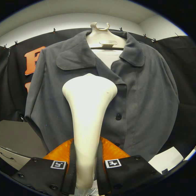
Which lies at a shorter distance from the camera: the spot at pixel 140,136 or the garment steamer at 88,108?
(A) the spot at pixel 140,136
(B) the garment steamer at 88,108
(B)
Which lies at a shorter distance from the camera: the grey drawer cabinet at 15,141 or the spot at pixel 68,38?
(A) the spot at pixel 68,38
(B) the grey drawer cabinet at 15,141
(B)
Which lies at a shorter distance from the camera: the spot at pixel 22,123 or the grey shirt at 141,108?
(A) the grey shirt at 141,108
(B) the spot at pixel 22,123
(A)
